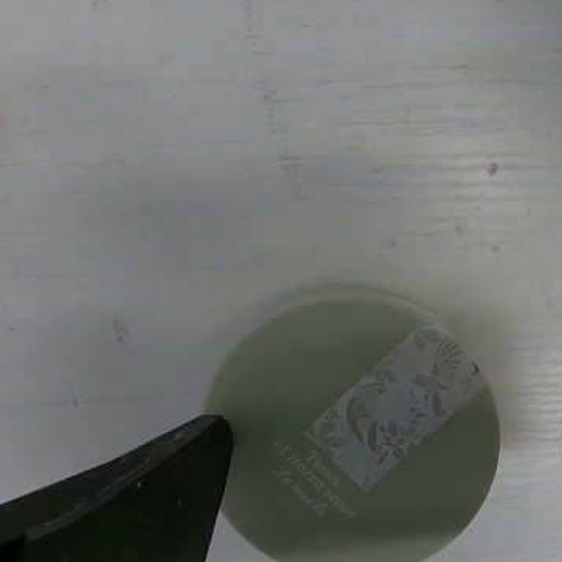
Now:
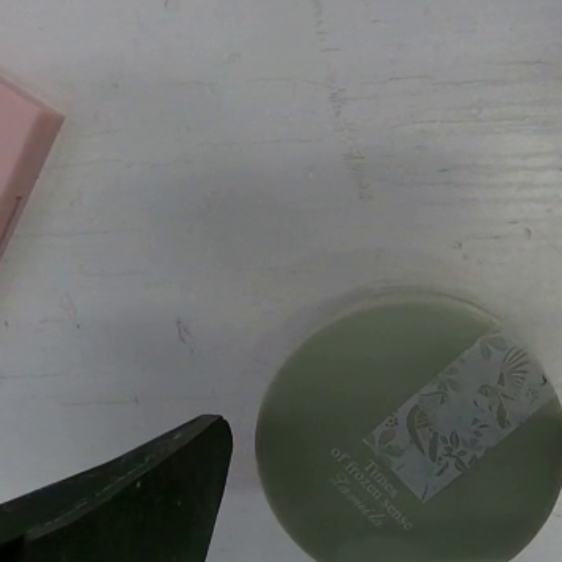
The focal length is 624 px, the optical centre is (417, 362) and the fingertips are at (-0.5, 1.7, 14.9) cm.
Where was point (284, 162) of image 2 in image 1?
[218, 163]
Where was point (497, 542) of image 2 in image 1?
[436, 526]
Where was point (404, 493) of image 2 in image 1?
[346, 482]
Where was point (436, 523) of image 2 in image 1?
[377, 510]
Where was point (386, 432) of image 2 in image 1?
[326, 424]
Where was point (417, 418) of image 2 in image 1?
[356, 409]
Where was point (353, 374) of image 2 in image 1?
[293, 368]
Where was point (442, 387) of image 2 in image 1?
[379, 378]
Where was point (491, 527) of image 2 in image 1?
[430, 513]
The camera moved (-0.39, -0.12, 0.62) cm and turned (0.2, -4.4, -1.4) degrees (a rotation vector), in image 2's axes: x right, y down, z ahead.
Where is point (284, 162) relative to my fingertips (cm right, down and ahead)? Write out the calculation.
In image 1: (218, 163)
Lens distortion: small
Corrected for the turn = (218, 163) rotated by (-0.2, 4.4, 1.4) degrees = (275, 165)
Shift in x = 275 − 284 = -9 px, too small to triangulate
Depth by eye ≈ 16.1 cm
Right of the camera = (x − centre x) × depth / focal length = (284 − 417) × 16.1 / 624 = -3.4 cm
Down from the camera = (y − centre y) × depth / focal length = (162 − 362) × 16.1 / 624 = -5.2 cm
From the fingertips = (right, down, depth) − fingertips = (-3.4, -5.2, 16.1) − (-0.5, 1.7, 14.9) = (-2.9, -6.9, 1.2) cm
Between the fingers? no
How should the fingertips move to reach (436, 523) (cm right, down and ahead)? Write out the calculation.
In image 1: (377, 510)
Lens distortion: small
Corrected for the turn = (377, 510) rotated by (-0.2, 4.4, 1.4) degrees = (421, 512)
Shift in x = 421 − 436 = -15 px
Pixels from centre = 421 − 417 = 4 px
Depth = (focal length × move right − pixels from centre × move ahead) / shift = (624 × (-0.39) − 4 × 0.62) / (-15) = (-243.36 − 2.48) / (-15) = -245.84 / (-15) = 16.4 cm
Right of the camera = (x − centre x) × depth / focal length = (436 − 417) × 16.4 / 624 = 0.5 cm
Down from the camera = (y − centre y) × depth / focal length = (523 − 362) × 16.4 / 624 = 4.2 cm
From the fingertips = (right, down, depth) − fingertips = (0.5, 4.2, 16.4) − (-0.5, 1.7, 14.9) = (1.0, 2.5, 1.5) cm
Between the fingers? no
